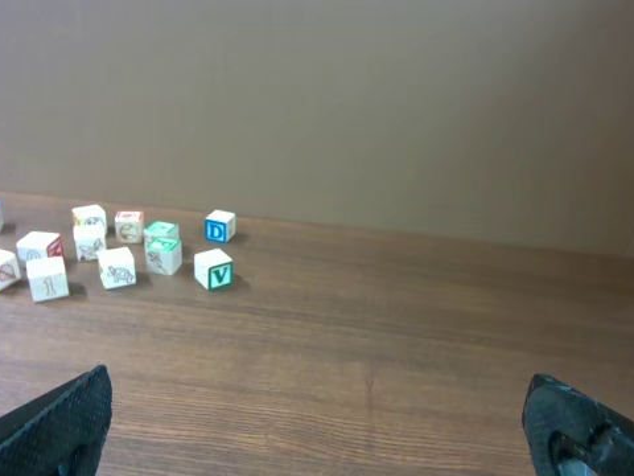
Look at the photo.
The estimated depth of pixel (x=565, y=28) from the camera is 51.7 cm.
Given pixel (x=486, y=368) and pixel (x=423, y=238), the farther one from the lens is pixel (x=423, y=238).
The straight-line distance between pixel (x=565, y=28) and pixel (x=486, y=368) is 42.4 cm.
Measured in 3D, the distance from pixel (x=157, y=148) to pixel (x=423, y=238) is 39.7 cm.
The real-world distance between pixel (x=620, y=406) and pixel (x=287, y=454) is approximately 28.7 cm.
